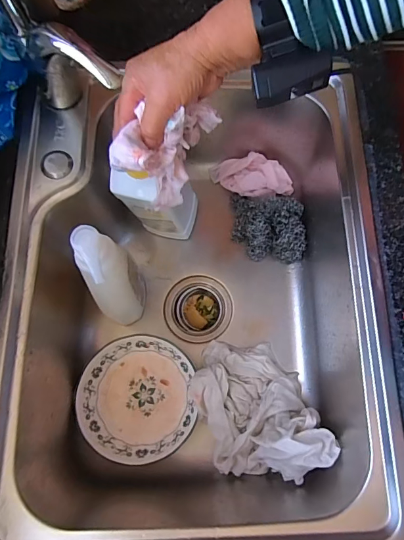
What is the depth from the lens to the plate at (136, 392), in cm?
56.0
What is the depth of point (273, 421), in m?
0.47
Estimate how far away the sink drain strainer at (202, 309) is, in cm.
64.2
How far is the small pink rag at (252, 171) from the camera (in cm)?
64.4
